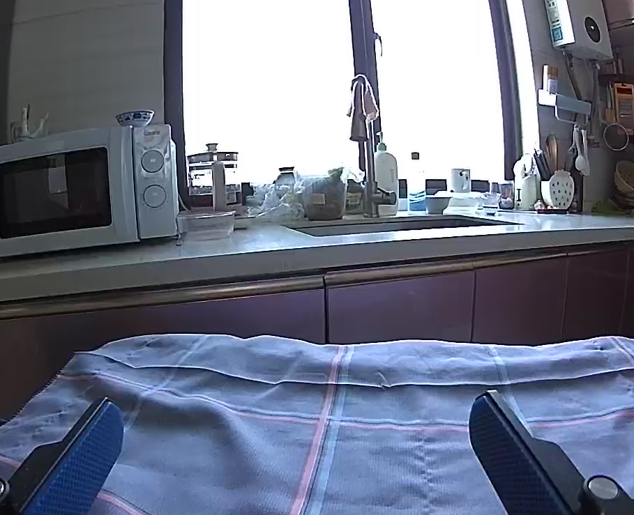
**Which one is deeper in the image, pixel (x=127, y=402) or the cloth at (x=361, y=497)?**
Pixel (x=127, y=402)

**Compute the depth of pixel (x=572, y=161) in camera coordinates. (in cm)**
158.9 centimetres

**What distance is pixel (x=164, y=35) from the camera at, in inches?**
45.2 inches

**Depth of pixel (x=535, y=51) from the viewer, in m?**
1.552 metres

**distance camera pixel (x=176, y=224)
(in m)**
0.885 metres

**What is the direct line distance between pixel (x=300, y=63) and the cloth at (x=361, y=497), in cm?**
143.2 centimetres

